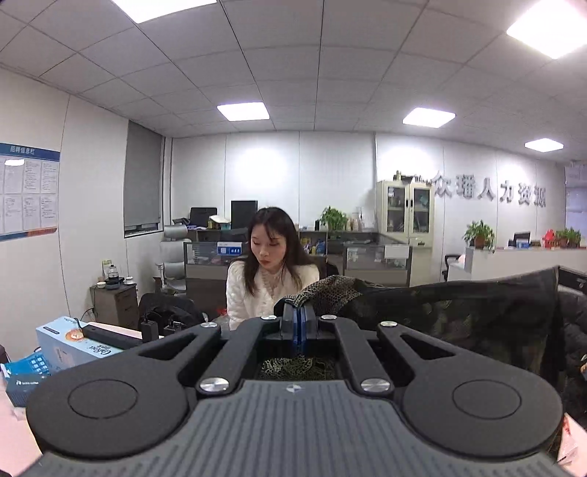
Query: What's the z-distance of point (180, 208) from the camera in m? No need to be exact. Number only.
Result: 4.3
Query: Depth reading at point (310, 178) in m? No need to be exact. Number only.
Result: 4.2
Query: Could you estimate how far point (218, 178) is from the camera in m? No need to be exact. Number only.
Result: 4.3
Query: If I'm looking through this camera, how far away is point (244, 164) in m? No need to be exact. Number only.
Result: 4.2
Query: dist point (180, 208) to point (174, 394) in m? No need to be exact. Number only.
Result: 4.7
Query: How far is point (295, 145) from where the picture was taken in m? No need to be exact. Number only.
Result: 4.2
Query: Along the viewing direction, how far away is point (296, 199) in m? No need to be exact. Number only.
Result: 4.2
